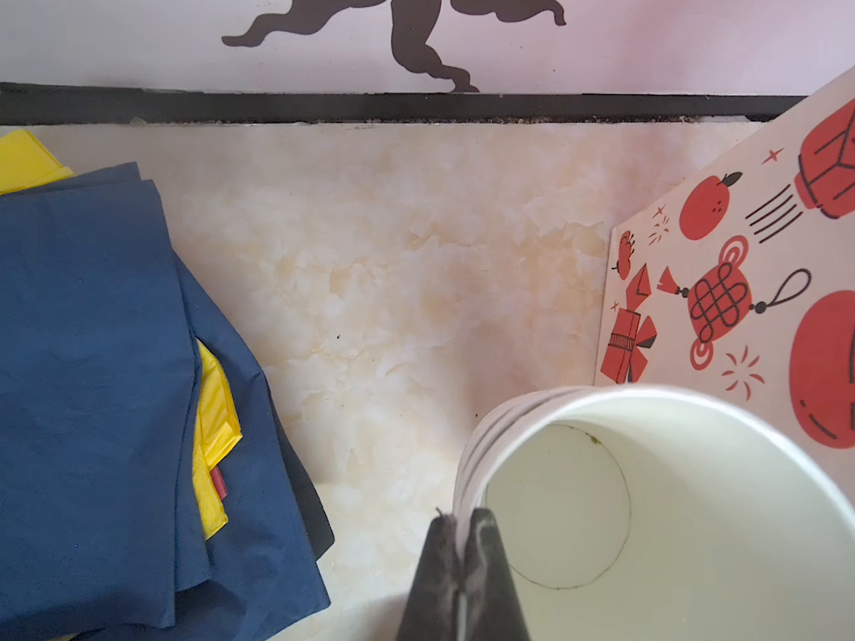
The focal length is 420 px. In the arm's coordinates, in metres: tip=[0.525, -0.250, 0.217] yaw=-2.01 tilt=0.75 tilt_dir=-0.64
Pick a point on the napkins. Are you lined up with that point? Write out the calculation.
Napkins: pixel (9, 366)
Going straight down, the gripper lands at: (398, 464)
Offset right in the image ≈ -0.197 m
Offset up in the image ≈ 0.051 m
Image right, in the arm's axes = (cos(yaw), sin(yaw)) = (cos(-2.01), sin(-2.01)) = (-0.425, -0.905)
Image up, in the arm's axes = (-sin(yaw), cos(yaw)) = (0.905, -0.425)
Move = offset right · image right + offset up · image up = -0.197 · (-0.425, -0.905) + 0.051 · (0.905, -0.425) = (0.130, 0.157) m
New position = tip + move = (0.525, -0.250) + (0.130, 0.157) = (0.655, -0.093) m
Distance to move = √(0.130² + 0.157²) = 0.204 m
Lined up (within 0.02 m)? 0.204 ≥ 0.02, so no
